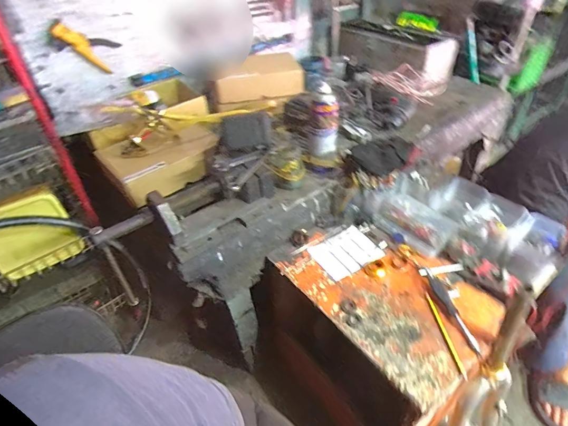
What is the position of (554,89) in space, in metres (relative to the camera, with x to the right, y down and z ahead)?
(1.671, -0.759, 2.111)

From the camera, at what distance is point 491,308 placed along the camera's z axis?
66.4cm

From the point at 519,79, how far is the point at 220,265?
160.5 cm

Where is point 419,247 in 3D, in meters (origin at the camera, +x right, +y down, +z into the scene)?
(0.303, 0.076, 0.776)

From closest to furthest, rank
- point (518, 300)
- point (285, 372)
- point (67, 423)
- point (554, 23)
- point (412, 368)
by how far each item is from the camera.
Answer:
1. point (67, 423)
2. point (518, 300)
3. point (412, 368)
4. point (285, 372)
5. point (554, 23)

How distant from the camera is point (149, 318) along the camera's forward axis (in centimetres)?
110.5

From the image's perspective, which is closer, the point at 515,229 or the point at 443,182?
the point at 515,229

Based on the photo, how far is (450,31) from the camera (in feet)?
4.504

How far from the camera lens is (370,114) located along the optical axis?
3.556 feet

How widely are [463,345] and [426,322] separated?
0.071 meters

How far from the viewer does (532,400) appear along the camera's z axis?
3.161 ft

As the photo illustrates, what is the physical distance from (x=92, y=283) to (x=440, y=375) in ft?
3.783

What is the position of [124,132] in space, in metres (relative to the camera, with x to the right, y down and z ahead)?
(-0.407, -0.207, 0.929)

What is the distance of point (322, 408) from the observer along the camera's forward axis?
96.8 centimetres

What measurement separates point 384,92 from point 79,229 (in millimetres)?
976

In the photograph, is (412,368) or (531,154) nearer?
(412,368)

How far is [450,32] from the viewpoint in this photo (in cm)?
137.7

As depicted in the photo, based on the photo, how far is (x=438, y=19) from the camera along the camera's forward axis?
53.99 inches

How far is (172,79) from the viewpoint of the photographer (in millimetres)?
1167

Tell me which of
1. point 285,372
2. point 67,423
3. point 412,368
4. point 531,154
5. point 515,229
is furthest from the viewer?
point 285,372

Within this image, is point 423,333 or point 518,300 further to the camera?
point 423,333

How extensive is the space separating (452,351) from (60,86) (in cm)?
115.7

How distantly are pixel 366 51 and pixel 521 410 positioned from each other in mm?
1403
